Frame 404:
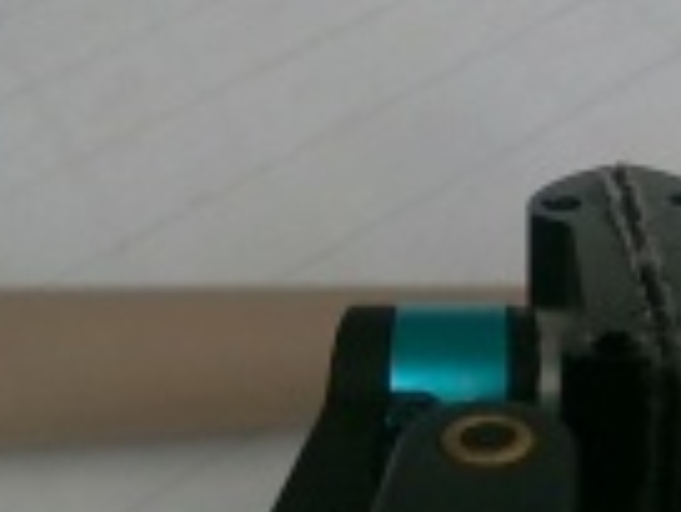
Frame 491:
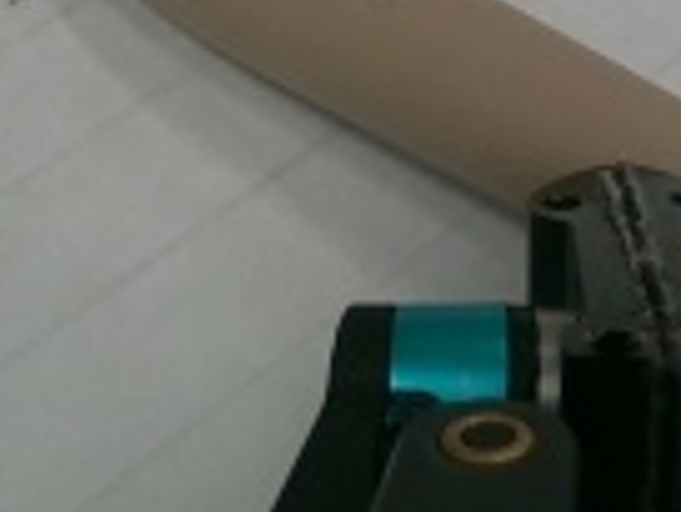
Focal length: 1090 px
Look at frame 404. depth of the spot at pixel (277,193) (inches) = 7
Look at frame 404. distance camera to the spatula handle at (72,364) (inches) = 6
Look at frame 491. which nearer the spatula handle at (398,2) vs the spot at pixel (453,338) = spot at pixel (453,338)
